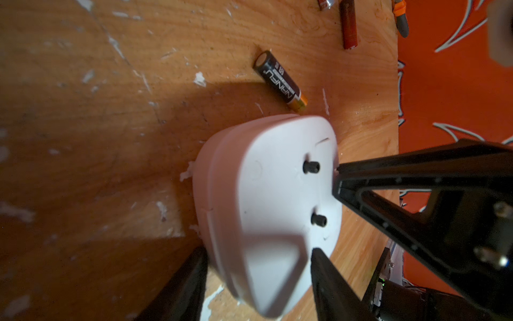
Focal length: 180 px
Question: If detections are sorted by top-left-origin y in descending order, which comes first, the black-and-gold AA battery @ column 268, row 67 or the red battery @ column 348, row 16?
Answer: the black-and-gold AA battery

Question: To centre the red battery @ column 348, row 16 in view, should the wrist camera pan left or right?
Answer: right

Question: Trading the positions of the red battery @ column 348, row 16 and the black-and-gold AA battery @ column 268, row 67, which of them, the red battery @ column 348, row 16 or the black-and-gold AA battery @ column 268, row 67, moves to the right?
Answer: the black-and-gold AA battery

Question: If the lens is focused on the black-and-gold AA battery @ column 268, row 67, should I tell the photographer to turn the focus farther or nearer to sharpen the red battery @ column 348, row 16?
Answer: farther

